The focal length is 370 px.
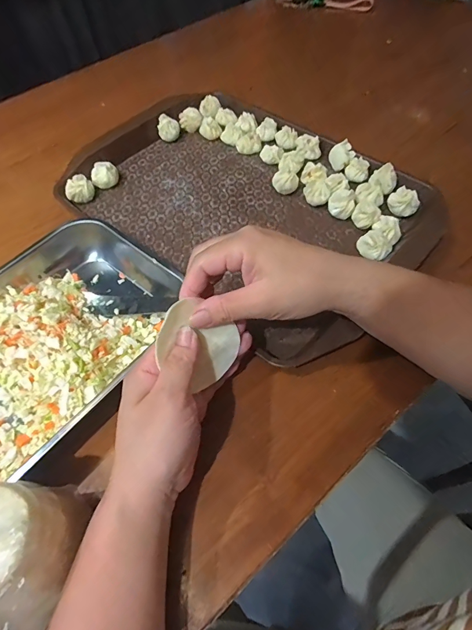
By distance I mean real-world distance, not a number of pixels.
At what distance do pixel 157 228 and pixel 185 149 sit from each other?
15.3 centimetres

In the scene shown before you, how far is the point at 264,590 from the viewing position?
3.048 ft

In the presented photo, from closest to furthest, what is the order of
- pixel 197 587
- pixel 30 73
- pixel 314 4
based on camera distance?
pixel 197 587 < pixel 314 4 < pixel 30 73

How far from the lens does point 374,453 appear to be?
60.2 cm

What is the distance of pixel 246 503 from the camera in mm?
284

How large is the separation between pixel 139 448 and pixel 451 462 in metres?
1.12

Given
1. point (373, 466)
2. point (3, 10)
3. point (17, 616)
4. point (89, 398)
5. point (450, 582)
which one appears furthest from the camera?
point (3, 10)

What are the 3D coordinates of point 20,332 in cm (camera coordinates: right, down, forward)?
(-19.5, 1.6, 33.5)

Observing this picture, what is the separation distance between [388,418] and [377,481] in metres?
0.32

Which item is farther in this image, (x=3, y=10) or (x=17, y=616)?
(x=3, y=10)

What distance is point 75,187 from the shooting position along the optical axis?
0.45m

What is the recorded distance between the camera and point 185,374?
0.25m

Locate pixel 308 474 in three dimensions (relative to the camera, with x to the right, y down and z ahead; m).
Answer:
(0.057, 0.126, 0.292)

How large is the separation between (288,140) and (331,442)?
391 mm

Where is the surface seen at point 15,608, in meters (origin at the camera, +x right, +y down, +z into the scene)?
(-0.120, 0.160, 0.202)

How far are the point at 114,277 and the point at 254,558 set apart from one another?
0.29m

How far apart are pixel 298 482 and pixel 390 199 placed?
1.075 ft

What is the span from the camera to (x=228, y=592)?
0.843 ft

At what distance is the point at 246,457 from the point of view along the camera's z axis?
0.30 meters

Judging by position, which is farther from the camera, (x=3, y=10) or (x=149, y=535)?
(x=3, y=10)

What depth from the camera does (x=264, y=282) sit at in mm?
252

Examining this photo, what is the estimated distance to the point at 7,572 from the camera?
0.19 meters

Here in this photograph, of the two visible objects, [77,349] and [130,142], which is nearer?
[77,349]
